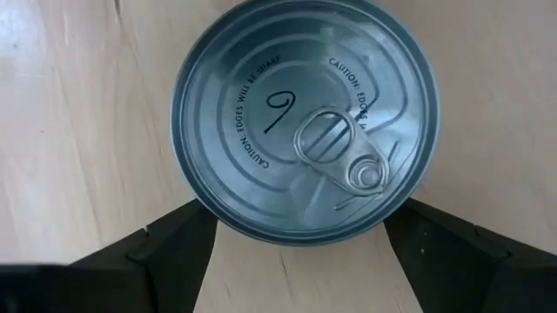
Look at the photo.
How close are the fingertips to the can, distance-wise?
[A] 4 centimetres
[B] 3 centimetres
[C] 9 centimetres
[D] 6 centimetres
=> A
